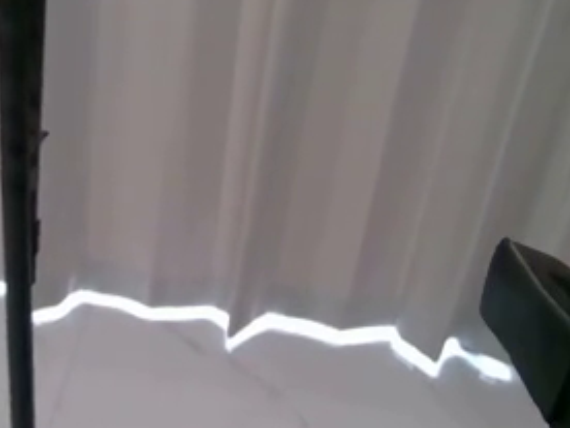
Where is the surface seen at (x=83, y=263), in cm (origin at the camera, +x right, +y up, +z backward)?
(-41.4, -10.2, -134.0)

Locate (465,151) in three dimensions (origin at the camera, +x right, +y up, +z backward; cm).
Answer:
(32.4, 10.9, -131.0)

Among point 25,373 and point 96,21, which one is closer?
point 25,373

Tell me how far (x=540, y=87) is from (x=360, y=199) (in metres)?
0.357

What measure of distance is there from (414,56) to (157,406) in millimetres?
754

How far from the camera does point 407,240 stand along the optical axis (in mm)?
1391

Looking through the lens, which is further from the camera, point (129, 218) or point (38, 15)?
point (129, 218)

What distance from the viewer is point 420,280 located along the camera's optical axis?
140.6cm

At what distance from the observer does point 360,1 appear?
121.0 cm

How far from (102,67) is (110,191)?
23.9cm

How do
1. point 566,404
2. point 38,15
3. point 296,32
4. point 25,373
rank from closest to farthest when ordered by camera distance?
point 566,404, point 38,15, point 25,373, point 296,32

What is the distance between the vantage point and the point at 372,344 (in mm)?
1436

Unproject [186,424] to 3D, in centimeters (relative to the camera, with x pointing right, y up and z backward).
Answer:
(-16.2, -35.3, -108.5)

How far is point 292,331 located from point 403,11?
645mm

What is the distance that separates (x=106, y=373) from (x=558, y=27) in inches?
38.52

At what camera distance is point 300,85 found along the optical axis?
1256 mm

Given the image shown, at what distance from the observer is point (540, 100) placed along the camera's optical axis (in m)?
1.280

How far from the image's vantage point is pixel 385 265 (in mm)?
1404

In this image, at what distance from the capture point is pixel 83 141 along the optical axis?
1255 millimetres

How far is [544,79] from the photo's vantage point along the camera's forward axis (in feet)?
4.159

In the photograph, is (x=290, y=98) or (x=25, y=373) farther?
(x=290, y=98)

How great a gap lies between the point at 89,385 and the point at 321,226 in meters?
0.547

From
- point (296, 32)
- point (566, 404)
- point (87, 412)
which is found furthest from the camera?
point (296, 32)
